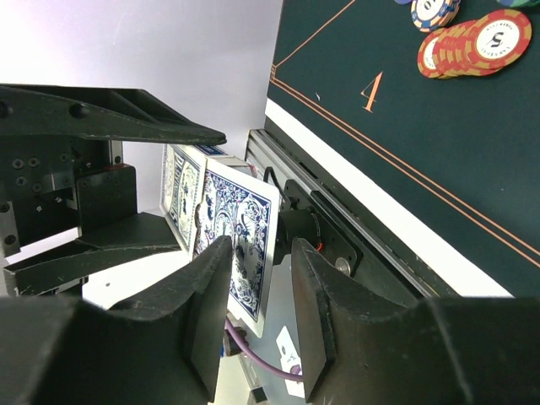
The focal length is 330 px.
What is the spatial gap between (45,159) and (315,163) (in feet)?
1.198

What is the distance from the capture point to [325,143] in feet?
1.528

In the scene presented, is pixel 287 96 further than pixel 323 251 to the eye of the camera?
Yes

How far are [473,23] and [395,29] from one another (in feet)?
0.328

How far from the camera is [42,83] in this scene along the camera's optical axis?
50.0 centimetres

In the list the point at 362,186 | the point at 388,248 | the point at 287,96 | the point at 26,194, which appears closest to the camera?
the point at 26,194

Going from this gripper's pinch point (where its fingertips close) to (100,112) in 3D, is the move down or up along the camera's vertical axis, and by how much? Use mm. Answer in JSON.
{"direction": "up", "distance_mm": 67}

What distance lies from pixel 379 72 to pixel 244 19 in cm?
30.4

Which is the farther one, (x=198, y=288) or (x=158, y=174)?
(x=158, y=174)

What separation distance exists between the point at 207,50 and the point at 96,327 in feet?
1.983

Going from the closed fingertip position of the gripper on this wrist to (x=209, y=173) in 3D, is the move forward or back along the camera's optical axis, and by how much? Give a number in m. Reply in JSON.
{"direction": "forward", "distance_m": 0.025}

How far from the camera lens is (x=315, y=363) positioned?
7.7 cm

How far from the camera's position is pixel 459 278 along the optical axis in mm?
296

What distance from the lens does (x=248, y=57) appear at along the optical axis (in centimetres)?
59.8

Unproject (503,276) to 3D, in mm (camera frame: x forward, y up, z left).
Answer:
(260, -59, -186)

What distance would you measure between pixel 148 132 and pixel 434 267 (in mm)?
283

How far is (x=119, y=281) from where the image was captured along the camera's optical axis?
423 millimetres

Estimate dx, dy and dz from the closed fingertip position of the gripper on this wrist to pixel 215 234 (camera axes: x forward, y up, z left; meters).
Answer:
(0.022, 0.001, 0.024)

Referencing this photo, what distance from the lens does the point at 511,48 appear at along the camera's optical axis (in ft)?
0.774

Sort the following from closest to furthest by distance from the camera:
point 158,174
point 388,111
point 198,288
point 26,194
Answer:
point 198,288, point 26,194, point 388,111, point 158,174

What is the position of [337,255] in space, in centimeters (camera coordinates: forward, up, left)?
(44.7, -7.2, -9.4)

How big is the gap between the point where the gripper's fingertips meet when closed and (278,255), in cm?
29.5

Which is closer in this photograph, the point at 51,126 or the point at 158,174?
the point at 51,126

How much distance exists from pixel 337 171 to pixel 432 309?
424mm

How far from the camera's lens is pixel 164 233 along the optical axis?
0.232 m

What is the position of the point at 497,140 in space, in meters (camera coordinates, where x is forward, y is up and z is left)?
(0.256, 0.048, -0.179)

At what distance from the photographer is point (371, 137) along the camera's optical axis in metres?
0.382
